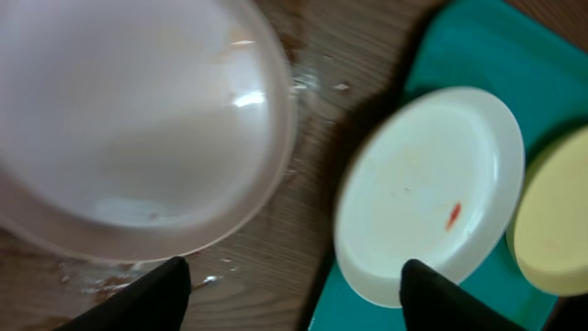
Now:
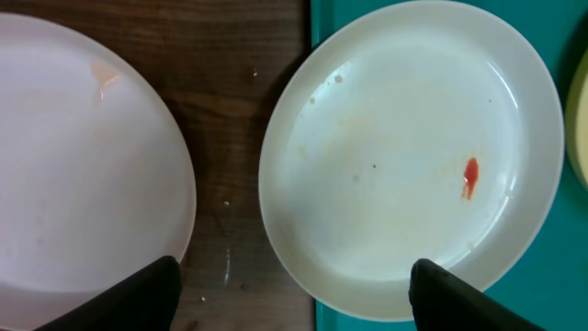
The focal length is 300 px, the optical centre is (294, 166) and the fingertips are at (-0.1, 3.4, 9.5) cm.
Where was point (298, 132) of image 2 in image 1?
[373, 149]
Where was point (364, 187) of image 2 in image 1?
[396, 201]
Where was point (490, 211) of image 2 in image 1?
[454, 242]
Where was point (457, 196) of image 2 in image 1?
[440, 226]
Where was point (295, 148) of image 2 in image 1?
[370, 160]
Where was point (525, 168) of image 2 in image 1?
[484, 221]
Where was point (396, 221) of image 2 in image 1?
[401, 232]
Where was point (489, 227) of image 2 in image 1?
[450, 253]
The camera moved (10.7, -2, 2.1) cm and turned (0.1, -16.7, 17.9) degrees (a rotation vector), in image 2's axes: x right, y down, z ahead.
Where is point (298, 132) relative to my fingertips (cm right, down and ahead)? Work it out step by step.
Match in image 1: (373, 149)
Lens distortion: small
Without the rotation = (373, 149) rotated by (-0.1, 16.7, -17.9) degrees = (465, 106)
Parallax in x = 465 - 298 = 167 px
Pixels from centre = 465 - 294 = 171 px
Depth = (focal length * move right - pixels from centre * move ahead) / parallax = (300 * 10.7 - 171 * 2.1) / 167 = (3210 - 359.1) / 167 = 2850.9 / 167 = 17.1 cm
Right of the camera = (x - centre x) * depth / focal length = (298 - 294) * 17.1 / 300 = 0.2 cm
Down from the camera = (y - centre y) * depth / focal length = (132 - 166) * 17.1 / 300 = -1.9 cm
From the fingertips = (right, down, depth) - fingertips = (0.2, -1.9, 17.1) - (-0.1, 3.4, 9.5) = (0.3, -5.3, 7.6) cm
Would the fingertips close on that exact spot? no
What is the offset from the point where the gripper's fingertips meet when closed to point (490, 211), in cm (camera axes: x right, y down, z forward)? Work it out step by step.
Match in image 1: (454, 242)
Lens distortion: small
Without the rotation = (454, 242) rotated by (-0.1, 16.7, -17.9) degrees = (613, 180)
Parallax in x = 613 - 490 = 123 px
Pixels from centre = 613 - 294 = 319 px
Depth = (focal length * move right - pixels from centre * move ahead) / parallax = (300 * 10.7 - 319 * 2.1) / 123 = (3210 - 669.9) / 123 = 2540.1 / 123 = 20.7 cm
Right of the camera ≈ 13.7 cm
Down from the camera ≈ 3.1 cm
From the fingertips = (right, down, depth) - fingertips = (13.7, 3.1, 20.7) - (-0.1, 3.4, 9.5) = (13.8, -0.3, 11.2) cm
Would the fingertips close on that exact spot? no
